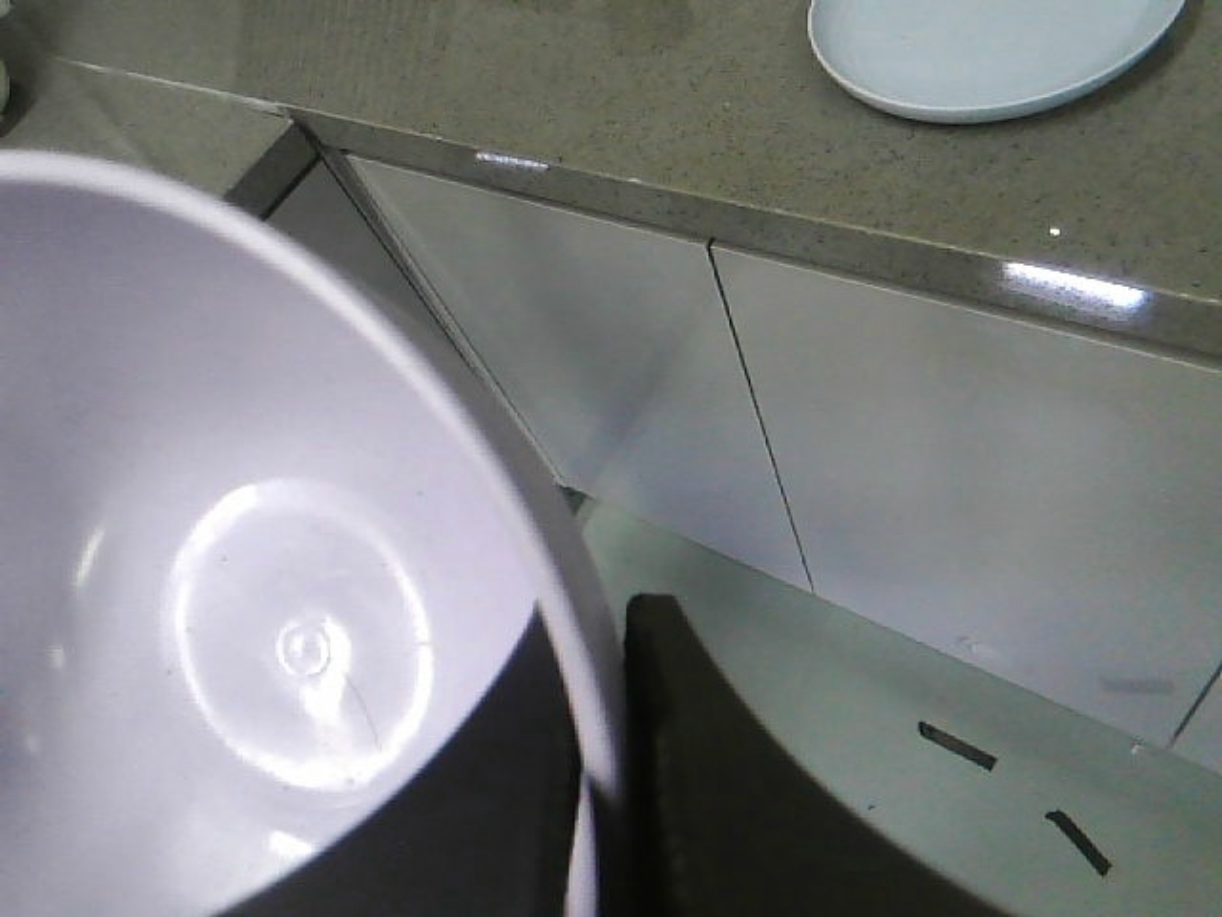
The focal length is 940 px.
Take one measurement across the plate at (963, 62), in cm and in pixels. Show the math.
Real span ≈ 18.4 cm
Edge pixels: (820, 62), (1138, 62)
Span in pixels = 1138 - 820 = 318 px
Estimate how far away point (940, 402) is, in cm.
69.2
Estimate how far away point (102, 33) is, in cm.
104.3
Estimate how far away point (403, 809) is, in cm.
7.1
